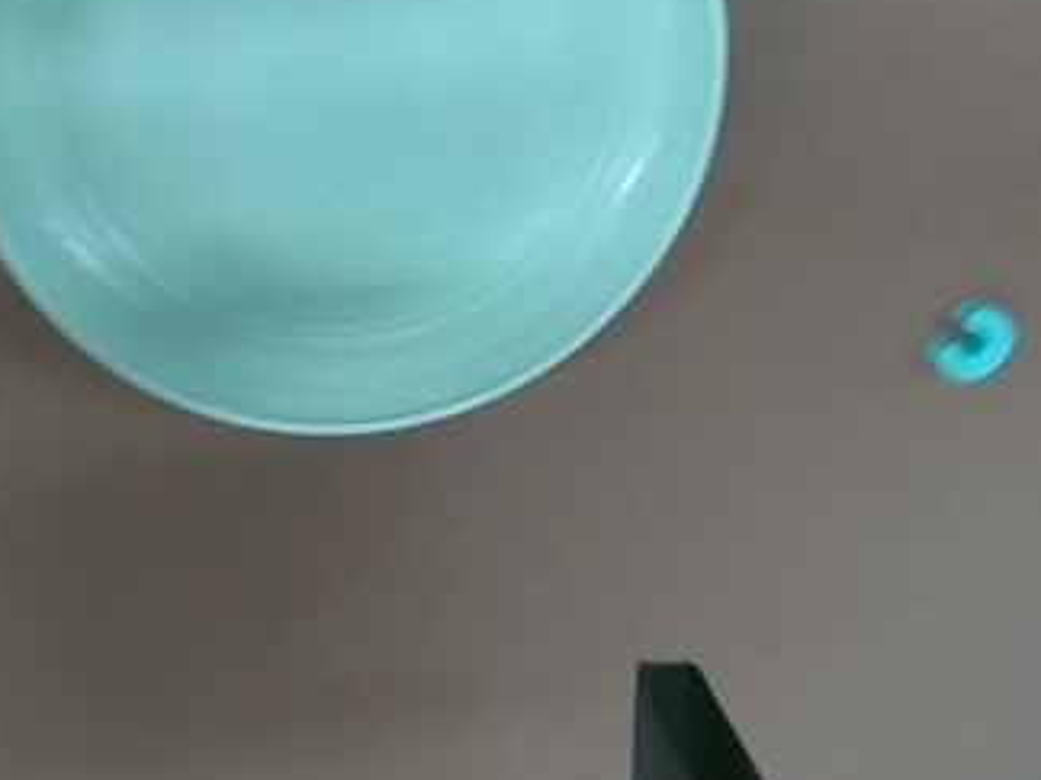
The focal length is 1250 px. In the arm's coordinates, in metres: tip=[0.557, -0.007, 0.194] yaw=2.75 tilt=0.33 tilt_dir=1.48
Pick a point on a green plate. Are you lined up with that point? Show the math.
Green plate: at (332, 49)
Spot straight below the gripper: (241, 179)
Error right in the picture ~ 0.026 m
Error up in the picture ~ 0.034 m
Picture right, in the arm's axes = (cos(yaw), sin(yaw)) = (cos(2.75), sin(2.75)) = (-0.924, 0.382)
Picture up, in the arm's axes = (-sin(yaw), cos(yaw)) = (-0.382, -0.924)
Move = error right * picture right + error up * picture up = 0.026 * (-0.924, 0.382) + 0.034 * (-0.382, -0.924) = (-0.037, -0.021) m
Target = tip + move = (0.557, -0.007) + (-0.037, -0.021) = (0.520, -0.028) m
Distance to move = sqrt((-0.037)**2 + (-0.021)**2) = 0.043 m
Lined up (within 0.02 m)? 0.043 >= 0.02, so no
